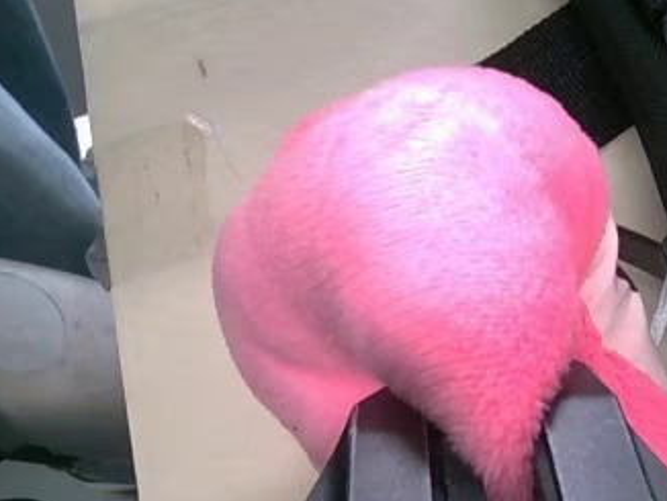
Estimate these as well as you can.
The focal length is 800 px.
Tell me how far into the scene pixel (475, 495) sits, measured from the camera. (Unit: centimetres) 6.5
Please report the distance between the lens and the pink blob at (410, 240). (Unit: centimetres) 7.7
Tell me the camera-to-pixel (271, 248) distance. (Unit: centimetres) 8.9
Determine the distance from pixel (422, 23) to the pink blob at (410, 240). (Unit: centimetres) 14.6
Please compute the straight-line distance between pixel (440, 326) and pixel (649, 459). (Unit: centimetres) 2.1
